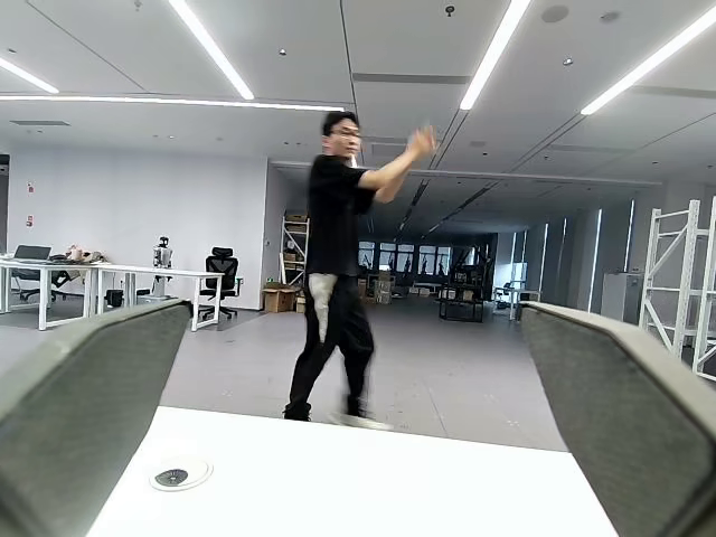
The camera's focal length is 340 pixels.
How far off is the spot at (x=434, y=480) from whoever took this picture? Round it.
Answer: ~35cm
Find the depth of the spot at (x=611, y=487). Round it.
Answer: ~7cm
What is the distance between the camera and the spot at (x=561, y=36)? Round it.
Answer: ~215cm
